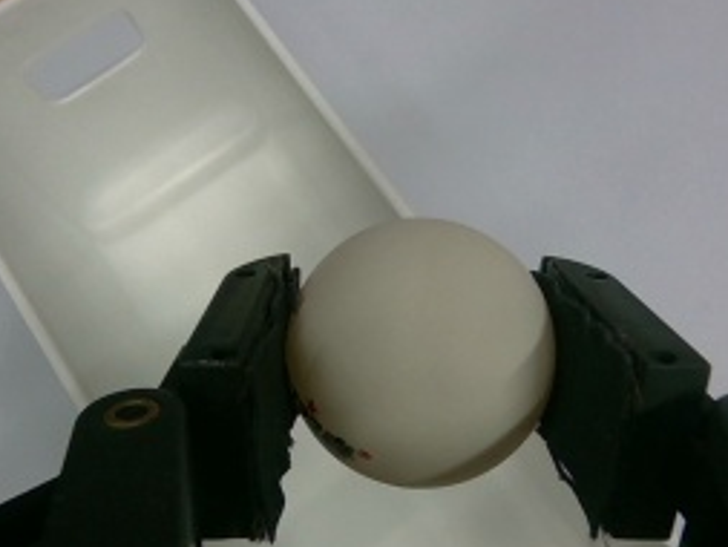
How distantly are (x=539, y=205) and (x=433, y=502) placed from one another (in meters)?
0.122

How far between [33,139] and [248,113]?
0.281 feet

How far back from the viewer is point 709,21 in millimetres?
268

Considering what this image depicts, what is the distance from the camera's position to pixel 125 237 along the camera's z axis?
0.856 feet

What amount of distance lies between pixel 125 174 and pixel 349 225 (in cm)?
9.7

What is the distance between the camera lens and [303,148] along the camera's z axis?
26.5 cm

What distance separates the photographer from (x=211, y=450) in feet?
0.249

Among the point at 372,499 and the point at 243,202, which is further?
the point at 243,202

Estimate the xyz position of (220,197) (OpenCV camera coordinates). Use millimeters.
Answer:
(-61, -32, 263)

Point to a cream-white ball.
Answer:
(421,349)

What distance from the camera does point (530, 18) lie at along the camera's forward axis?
27.5 cm

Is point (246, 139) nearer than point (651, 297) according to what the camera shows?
No

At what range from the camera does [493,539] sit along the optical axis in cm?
21.9

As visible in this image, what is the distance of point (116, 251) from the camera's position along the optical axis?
25.9 centimetres

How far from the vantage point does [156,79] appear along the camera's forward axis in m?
0.237

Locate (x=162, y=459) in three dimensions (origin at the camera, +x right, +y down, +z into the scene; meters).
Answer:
(-0.020, 0.019, 0.062)

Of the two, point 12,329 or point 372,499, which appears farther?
point 12,329
